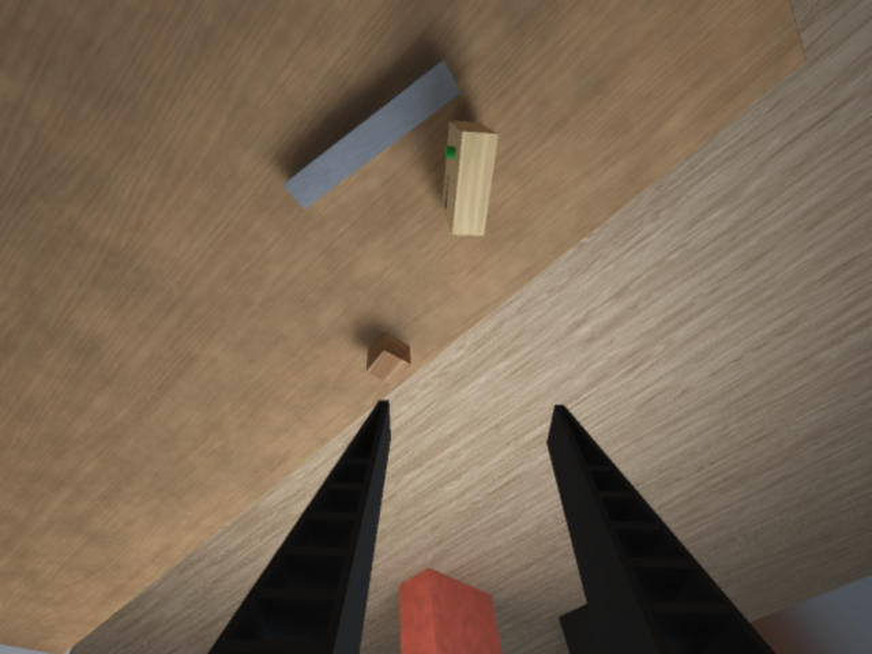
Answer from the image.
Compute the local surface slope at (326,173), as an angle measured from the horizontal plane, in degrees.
0
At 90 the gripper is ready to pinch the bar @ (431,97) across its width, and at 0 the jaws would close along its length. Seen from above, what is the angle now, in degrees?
34
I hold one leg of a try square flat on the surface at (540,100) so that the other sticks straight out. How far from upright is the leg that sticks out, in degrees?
0
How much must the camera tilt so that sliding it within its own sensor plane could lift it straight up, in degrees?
56
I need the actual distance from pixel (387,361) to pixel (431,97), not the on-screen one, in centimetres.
29.0
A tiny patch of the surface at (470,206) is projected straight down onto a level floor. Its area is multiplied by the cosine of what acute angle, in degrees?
0
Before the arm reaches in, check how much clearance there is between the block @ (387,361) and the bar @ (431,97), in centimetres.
18.2
